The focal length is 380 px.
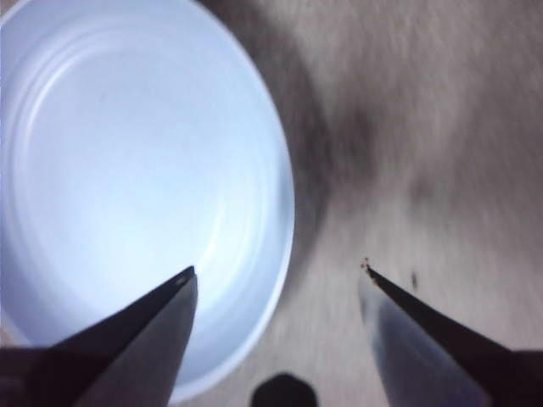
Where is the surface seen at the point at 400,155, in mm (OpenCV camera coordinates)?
(51, -20, 161)

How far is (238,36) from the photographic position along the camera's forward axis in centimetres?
17.7

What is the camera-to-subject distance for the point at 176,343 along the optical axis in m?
0.107

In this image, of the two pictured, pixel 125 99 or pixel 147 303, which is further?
pixel 125 99

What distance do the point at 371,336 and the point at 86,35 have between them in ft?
0.660

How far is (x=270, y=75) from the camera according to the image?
0.574ft

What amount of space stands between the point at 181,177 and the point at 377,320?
12.4 centimetres

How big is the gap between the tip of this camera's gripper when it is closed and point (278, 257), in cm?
4.4

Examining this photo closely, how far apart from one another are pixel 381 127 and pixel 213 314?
12.2 centimetres

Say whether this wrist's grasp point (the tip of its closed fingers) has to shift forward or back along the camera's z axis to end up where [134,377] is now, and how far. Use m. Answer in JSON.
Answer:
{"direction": "back", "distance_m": 0.050}

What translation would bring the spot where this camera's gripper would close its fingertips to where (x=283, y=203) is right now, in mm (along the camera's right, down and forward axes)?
(3, -25, 40)

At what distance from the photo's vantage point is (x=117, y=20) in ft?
0.641

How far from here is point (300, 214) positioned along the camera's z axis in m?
0.179

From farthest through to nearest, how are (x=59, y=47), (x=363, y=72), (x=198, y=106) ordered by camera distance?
1. (x=59, y=47)
2. (x=198, y=106)
3. (x=363, y=72)

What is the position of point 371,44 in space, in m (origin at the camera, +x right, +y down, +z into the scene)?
(0.039, -0.066, 0.160)

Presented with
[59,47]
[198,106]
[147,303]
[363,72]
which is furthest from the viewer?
[59,47]

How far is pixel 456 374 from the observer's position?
0.075 meters

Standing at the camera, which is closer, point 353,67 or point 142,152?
point 353,67

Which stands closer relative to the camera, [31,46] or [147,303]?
[147,303]

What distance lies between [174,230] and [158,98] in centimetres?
6.8

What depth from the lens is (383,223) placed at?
16.7cm

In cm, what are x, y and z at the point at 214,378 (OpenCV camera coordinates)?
(-3.0, 8.2, 17.8)

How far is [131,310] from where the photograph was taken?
0.315 feet

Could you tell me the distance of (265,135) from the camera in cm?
17.9

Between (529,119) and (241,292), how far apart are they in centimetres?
14.4

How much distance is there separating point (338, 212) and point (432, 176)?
0.042 meters

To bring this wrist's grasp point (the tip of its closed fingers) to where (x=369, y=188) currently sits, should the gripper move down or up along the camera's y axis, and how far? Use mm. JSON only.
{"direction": "up", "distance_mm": 32}
